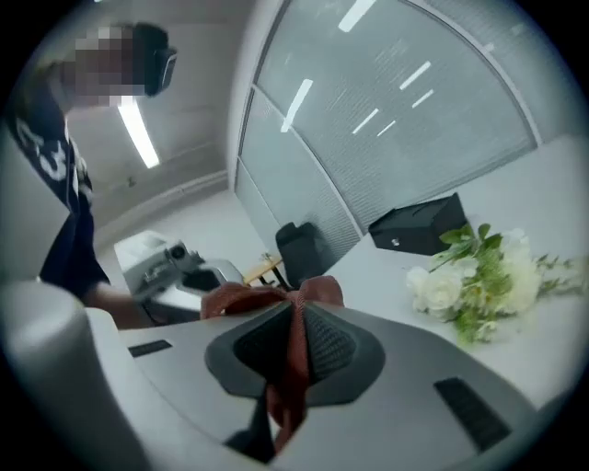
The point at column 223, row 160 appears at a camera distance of 2473 millimetres.
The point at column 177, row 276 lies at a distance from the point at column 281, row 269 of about 1863 millimetres.
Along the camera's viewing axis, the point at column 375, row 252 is 417 millimetres out.
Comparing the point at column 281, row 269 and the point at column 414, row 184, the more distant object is the point at column 281, row 269.
